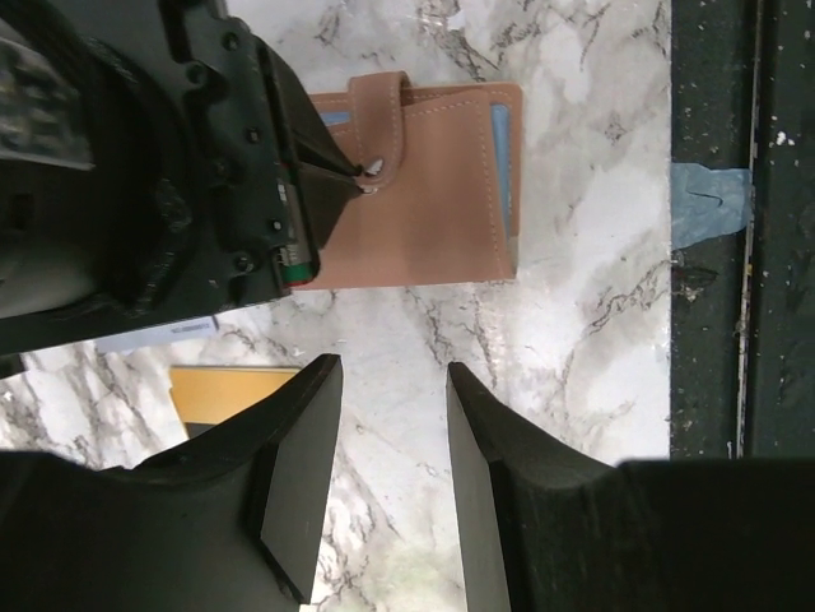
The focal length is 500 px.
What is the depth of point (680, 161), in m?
0.20
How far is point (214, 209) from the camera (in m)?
0.11
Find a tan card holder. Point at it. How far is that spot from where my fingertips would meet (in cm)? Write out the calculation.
Where the fingertips would meet: pixel (389, 375), depth: about 14.9 cm
Tan card holder: pixel (425, 223), depth: about 20.5 cm
Ahead = object depth - fingertip depth = 20.5 - 14.9 = 5.6 cm
Right of the fingertips: about 1.3 cm
Down from the fingertips: about -5.5 cm
Straight-line distance = sqrt(ahead^2 + right^2 + down^2) = sqrt(5.6^2 + 1.3^2 + (-5.5)^2) = 8.0 cm
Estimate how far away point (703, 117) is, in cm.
19.0
